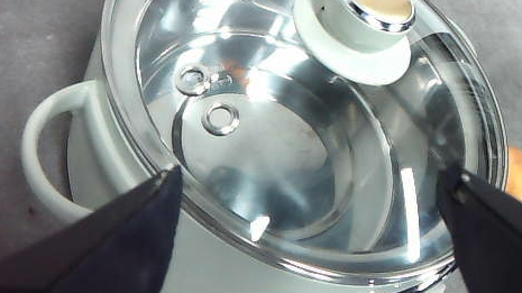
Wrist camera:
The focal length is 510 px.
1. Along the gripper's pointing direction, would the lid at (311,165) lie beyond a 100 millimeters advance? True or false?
true
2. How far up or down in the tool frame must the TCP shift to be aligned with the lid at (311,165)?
down by 123 millimeters
